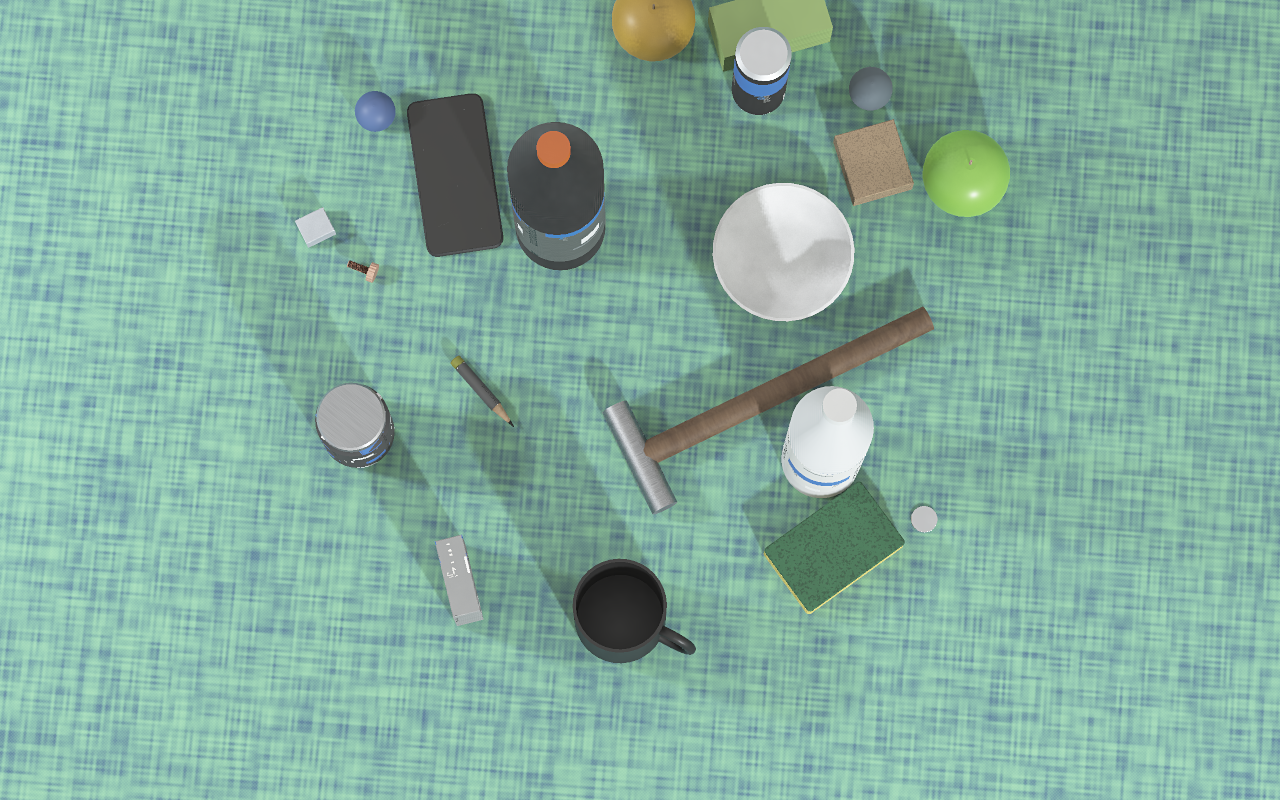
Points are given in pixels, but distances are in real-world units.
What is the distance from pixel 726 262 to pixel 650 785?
0.51 meters

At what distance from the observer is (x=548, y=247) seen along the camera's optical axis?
10.496ft

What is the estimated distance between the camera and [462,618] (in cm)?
318.5

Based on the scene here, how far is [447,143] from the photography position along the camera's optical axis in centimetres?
330.9

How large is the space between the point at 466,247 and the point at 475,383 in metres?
0.14

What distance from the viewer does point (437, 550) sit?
3171mm

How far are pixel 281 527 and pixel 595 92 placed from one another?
526 mm

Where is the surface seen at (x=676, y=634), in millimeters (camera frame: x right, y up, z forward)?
(34, -218, 3145)

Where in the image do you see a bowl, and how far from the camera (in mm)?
[783,252], 3295 mm

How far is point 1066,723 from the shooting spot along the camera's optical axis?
322.0cm

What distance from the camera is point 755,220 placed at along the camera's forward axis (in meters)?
3.30

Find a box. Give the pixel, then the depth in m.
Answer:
(459,580), 3.166 m

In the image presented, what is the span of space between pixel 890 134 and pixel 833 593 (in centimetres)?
45.3

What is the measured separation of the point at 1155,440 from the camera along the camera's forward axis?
10.720 ft

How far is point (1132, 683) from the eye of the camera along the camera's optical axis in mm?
3226

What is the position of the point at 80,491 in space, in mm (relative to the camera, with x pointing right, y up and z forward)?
(-539, -88, 3256)
